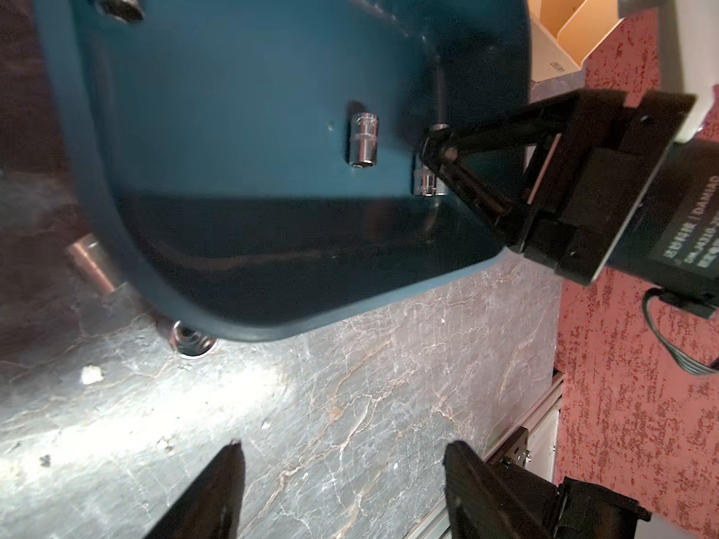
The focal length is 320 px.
- L/R offset to the storage box at [580, 36] from the tips (cm)? Format: JSON Use signs: + is left.
- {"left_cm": -24.0}
- How much do I need to move up or down, in my own frame, to center the gripper on the storage box at [580, 36] (cm)? Format: JSON Count down as positive.
- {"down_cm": -15.0}
- tcp to the storage box at [580, 36] along the approach axis, how far
I need it in cm. Format: JSON
- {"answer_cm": 32.7}
